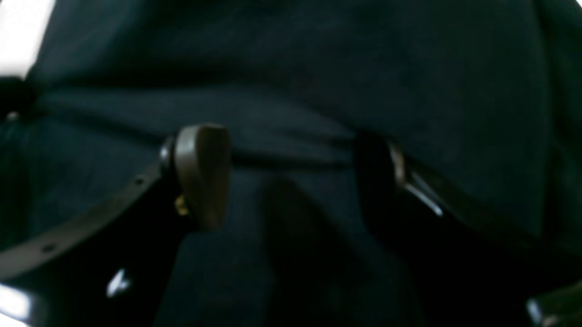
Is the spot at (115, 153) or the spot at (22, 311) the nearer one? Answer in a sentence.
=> It's the spot at (22, 311).
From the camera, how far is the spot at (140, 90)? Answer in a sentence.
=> That's 135 millimeters.
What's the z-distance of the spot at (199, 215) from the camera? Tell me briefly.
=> Depth: 80 millimeters.
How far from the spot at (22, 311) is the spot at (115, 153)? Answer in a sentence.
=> That's roughly 112 millimeters.
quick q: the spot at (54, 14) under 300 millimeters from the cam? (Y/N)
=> Y
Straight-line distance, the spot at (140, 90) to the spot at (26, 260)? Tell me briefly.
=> Around 112 millimeters, point to point.
